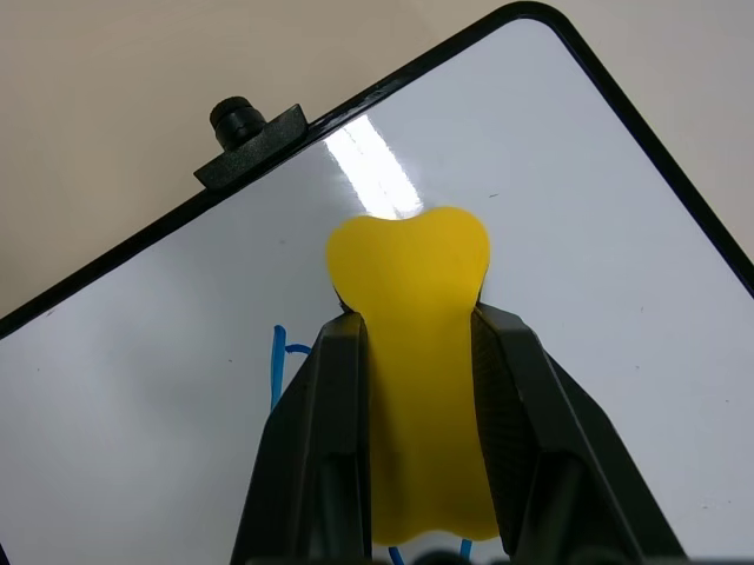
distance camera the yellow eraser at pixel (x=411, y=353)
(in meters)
It's 0.096 meters away.

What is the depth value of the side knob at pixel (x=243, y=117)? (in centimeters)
Depth: 10.7 centimeters.

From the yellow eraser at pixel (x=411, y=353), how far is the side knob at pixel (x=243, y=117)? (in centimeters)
Just about 6.6 centimeters.

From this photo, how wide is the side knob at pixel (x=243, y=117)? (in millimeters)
Approximately 11 millimeters.

